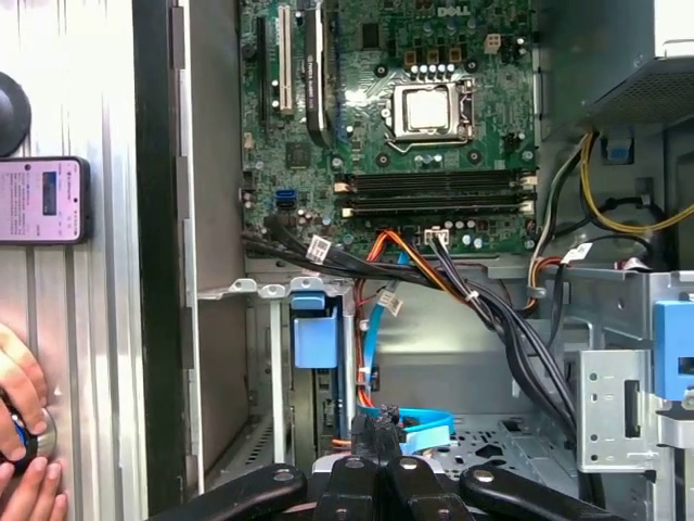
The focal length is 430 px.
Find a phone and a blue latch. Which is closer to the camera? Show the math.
Phone: at (45, 190), depth ≈ 38.6 cm
Blue latch: at (673, 315), depth ≈ 19.7 cm
Compare the depths: 19.7 < 38.6
Closer: blue latch
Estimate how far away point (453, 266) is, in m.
0.307
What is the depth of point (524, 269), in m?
0.357
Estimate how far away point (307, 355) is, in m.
0.225
